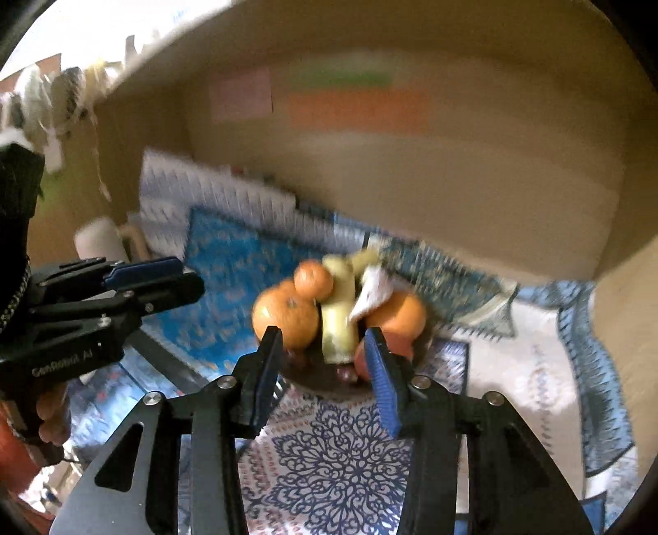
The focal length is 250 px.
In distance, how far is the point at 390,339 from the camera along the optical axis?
197mm

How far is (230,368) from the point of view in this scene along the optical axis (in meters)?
0.240

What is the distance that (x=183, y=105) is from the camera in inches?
15.30

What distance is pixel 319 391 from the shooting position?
201 millimetres

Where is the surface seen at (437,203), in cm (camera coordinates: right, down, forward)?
(15.6, -9.5, 31.1)

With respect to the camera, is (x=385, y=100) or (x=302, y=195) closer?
(x=385, y=100)

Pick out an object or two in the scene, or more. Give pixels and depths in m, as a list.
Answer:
- plate (325,381): 0.214 m

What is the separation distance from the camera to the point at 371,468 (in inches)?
5.99

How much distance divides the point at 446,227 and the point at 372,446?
28.8cm

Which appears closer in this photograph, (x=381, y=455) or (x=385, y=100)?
(x=381, y=455)

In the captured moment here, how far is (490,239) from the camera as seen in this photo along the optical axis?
29.7cm

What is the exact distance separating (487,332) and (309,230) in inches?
11.29

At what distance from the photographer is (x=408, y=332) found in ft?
0.724

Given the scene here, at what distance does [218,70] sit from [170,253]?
338 millimetres

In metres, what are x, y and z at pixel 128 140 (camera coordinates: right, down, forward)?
(-0.346, -0.237, 0.308)

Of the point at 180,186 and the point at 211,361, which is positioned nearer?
the point at 211,361

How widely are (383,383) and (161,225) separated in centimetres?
37.3

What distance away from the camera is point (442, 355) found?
0.240 meters
